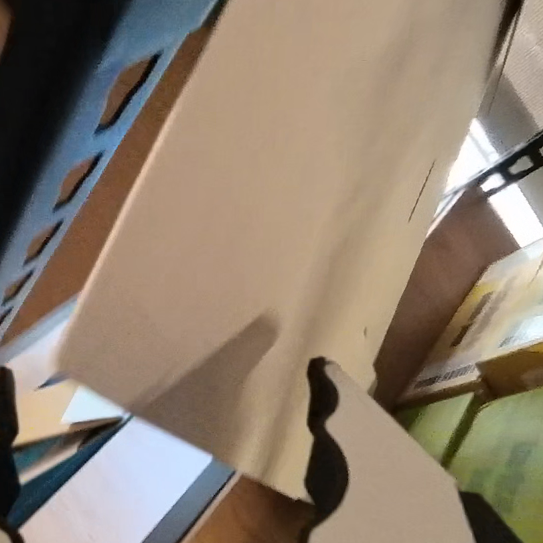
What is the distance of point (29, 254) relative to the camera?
0.160 metres

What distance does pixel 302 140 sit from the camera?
5.74 inches

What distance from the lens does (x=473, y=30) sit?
268mm

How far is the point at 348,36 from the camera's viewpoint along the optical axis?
0.154 m

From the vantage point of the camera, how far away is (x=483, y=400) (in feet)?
1.290

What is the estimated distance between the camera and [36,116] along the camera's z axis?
0.105 m

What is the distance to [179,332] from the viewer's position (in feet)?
0.379

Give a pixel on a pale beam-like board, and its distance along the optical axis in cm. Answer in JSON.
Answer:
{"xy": [290, 128], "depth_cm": 13.8}
